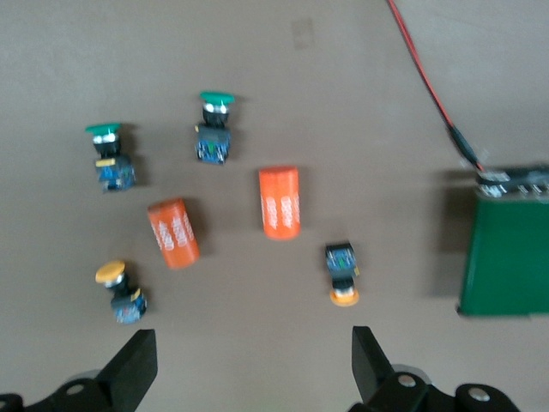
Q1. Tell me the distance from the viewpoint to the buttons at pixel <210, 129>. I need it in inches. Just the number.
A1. 14.8

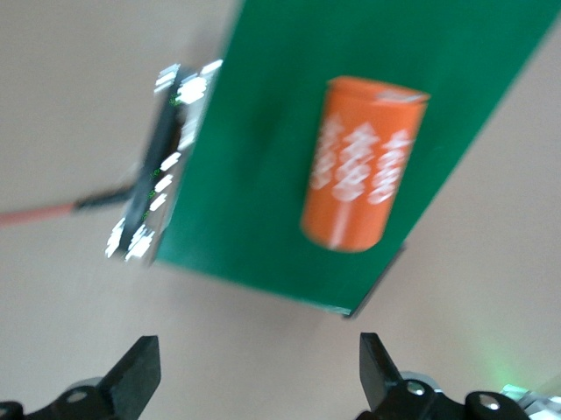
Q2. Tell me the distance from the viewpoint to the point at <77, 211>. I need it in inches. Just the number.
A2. 10.7

